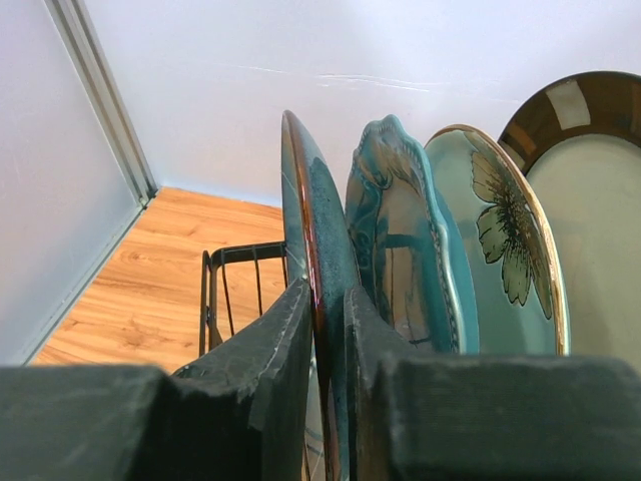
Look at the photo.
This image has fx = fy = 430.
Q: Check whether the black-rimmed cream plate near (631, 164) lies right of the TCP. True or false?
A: true
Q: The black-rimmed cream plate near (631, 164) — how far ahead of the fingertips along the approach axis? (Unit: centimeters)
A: 8.8 cm
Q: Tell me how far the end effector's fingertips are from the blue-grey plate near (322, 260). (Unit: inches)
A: 0.6 in
